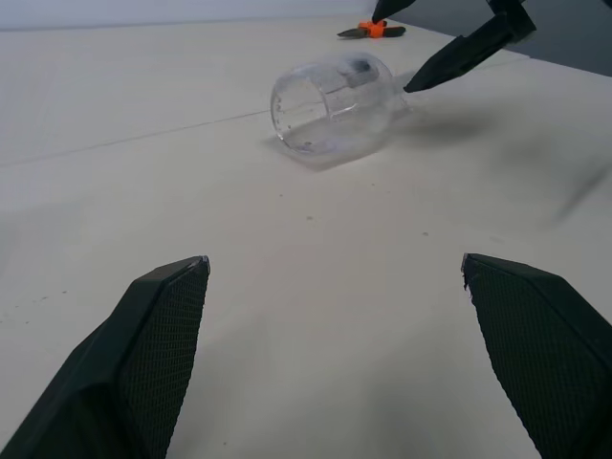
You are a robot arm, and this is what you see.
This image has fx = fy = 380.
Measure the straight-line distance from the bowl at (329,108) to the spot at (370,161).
5.0 centimeters
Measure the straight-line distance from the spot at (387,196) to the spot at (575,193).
14.6 centimeters
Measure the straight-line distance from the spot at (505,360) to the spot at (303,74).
25.8 centimeters
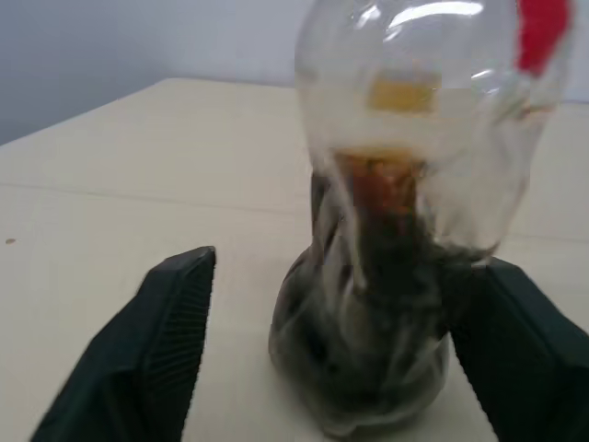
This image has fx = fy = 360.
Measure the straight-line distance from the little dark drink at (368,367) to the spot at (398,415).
2.3 centimeters
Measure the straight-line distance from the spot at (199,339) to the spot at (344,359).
3.5 centimeters
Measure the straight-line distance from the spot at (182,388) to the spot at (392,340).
4.5 centimeters
